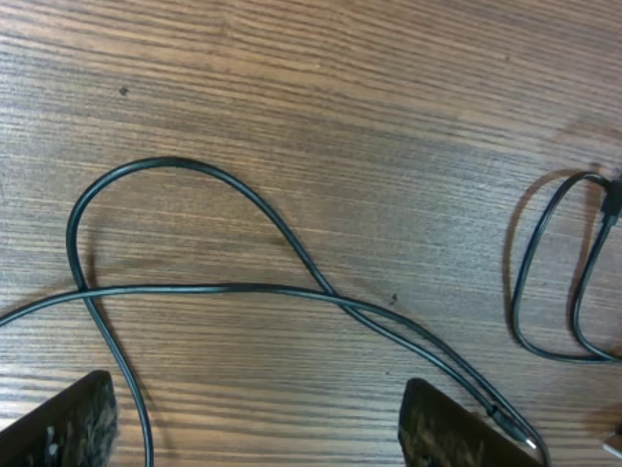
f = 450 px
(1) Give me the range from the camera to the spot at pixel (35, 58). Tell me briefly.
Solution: Measured from the camera, the spot at pixel (35, 58) is 0.146 m away.
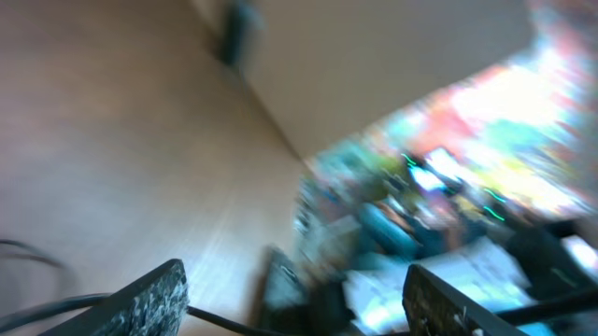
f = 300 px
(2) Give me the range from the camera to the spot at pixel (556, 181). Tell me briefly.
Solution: Measured from the camera, the spot at pixel (556, 181) is 2.448 m away.
